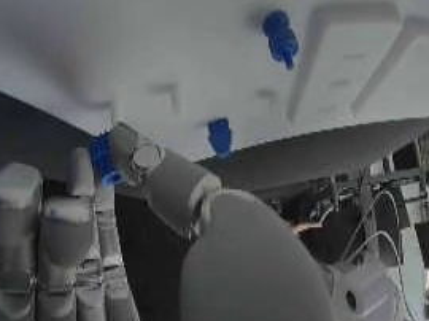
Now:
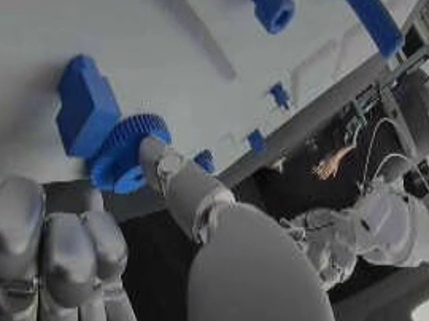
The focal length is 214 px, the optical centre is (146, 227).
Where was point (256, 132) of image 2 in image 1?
[222, 122]
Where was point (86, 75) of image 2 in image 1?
moved
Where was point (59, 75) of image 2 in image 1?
moved
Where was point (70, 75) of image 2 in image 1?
moved
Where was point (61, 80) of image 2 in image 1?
moved
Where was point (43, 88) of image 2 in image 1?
moved
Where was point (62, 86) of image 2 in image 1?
moved
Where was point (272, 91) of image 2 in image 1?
[268, 22]
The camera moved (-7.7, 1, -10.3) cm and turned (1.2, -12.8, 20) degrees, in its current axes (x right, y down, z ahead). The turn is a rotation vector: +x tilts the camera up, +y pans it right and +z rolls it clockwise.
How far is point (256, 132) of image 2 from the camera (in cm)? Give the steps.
In image 1: (222, 122)
Lens distortion: too large to triangulate
Depth by eye ≈ 25.4 cm
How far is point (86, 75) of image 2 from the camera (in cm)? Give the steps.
In image 1: it moved, so can't triangulate
Depth by eye ≈ 6.4 cm
